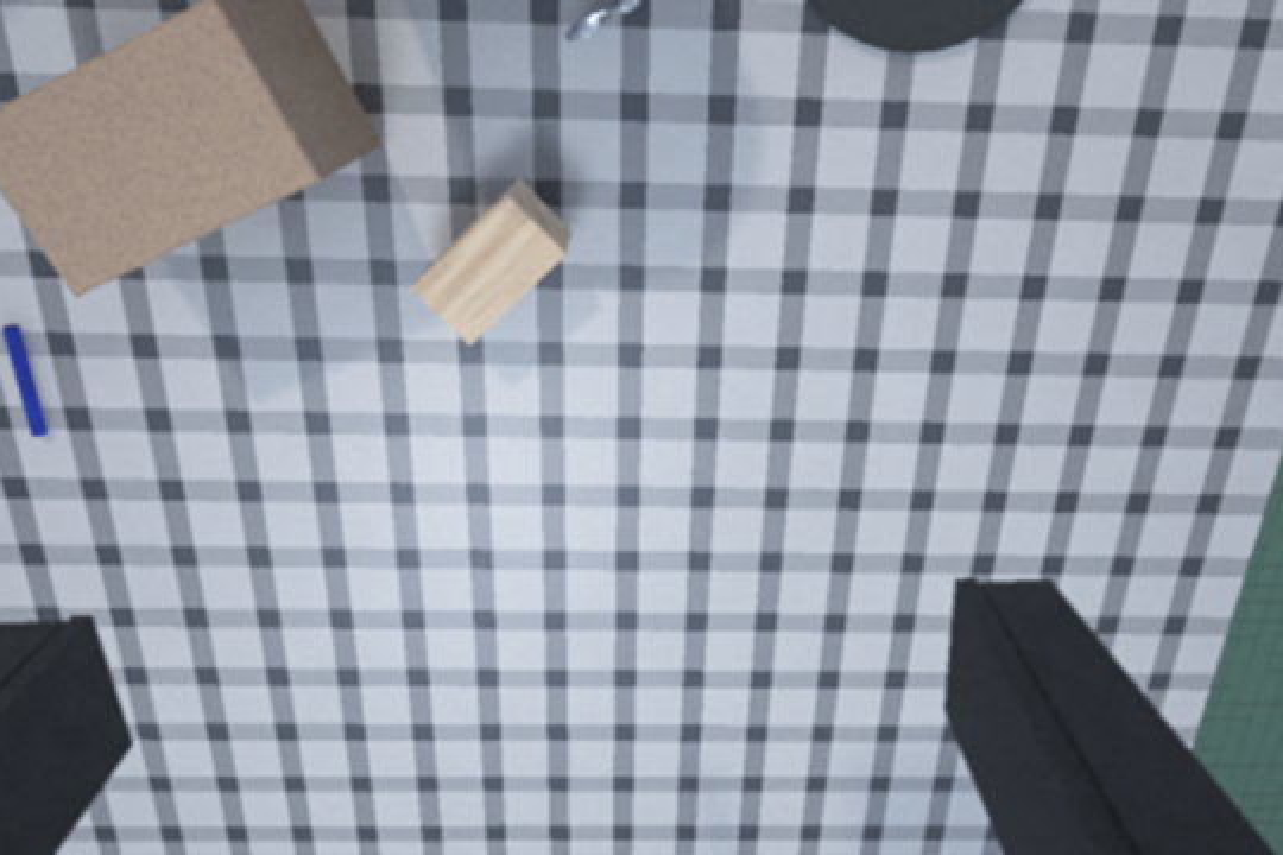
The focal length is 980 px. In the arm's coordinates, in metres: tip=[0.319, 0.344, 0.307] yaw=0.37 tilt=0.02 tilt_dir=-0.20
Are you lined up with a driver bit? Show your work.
Driver bit: pixel (24, 381)
Where the gripper would land: (607, 192)
Gap right in the picture ≈ -0.211 m
Gap up in the picture ≈ -0.055 m
Picture right, in the arm's axes = (cos(yaw), sin(yaw)) = (cos(0.37), sin(0.37)) = (0.932, 0.362)
Picture up, in the arm's axes = (-sin(yaw), cos(yaw)) = (-0.362, 0.932)
Move = gap right × picture right + gap up × picture up = -0.211 × (0.932, 0.362) + (-0.055) × (-0.362, 0.932) = (-0.177, -0.128) m
Target = tip + move = (0.319, 0.344) + (-0.177, -0.128) = (0.142, 0.216) m
Distance to move = √((-0.177)² + (-0.128)²) = 0.218 m
Lined up (within 0.02 m)? 0.218 ≥ 0.02, so no
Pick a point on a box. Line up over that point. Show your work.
Box: pixel (172, 136)
Where the gripper would land: (607, 192)
Gap right in the picture ≈ -0.110 m
Gap up in the picture ≈ 0.032 m
Picture right, in the arm's axes = (cos(yaw), sin(yaw)) = (cos(0.37), sin(0.37)) = (0.932, 0.362)
Picture up, in the arm's axes = (-sin(yaw), cos(yaw)) = (-0.362, 0.932)
Move = gap right × picture right + gap up × picture up = -0.110 × (0.932, 0.362) + 0.032 × (-0.362, 0.932) = (-0.114, -0.010) m
Target = tip + move = (0.319, 0.344) + (-0.114, -0.010) = (0.205, 0.334) m
Distance to move = √((-0.114)² + (-0.010)²) = 0.114 m
Lined up before the move (within 0.02 m)? 0.114 ≥ 0.02, so no
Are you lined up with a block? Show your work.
Block: pixel (493, 262)
Where the gripper would land: (607, 192)
Gap right in the picture ≈ -0.037 m
Gap up in the picture ≈ -0.015 m
Picture right, in the arm's axes = (cos(yaw), sin(yaw)) = (cos(0.37), sin(0.37)) = (0.932, 0.362)
Picture up, in the arm's axes = (-sin(yaw), cos(yaw)) = (-0.362, 0.932)
Move = gap right × picture right + gap up × picture up = -0.037 × (0.932, 0.362) + (-0.015) × (-0.362, 0.932) = (-0.029, -0.027) m
Target = tip + move = (0.319, 0.344) + (-0.029, -0.027) = (0.290, 0.317) m
Distance to move = √((-0.029)² + (-0.027)²) = 0.040 m
Lined up (within 0.02 m)? 0.040 ≥ 0.02, so no
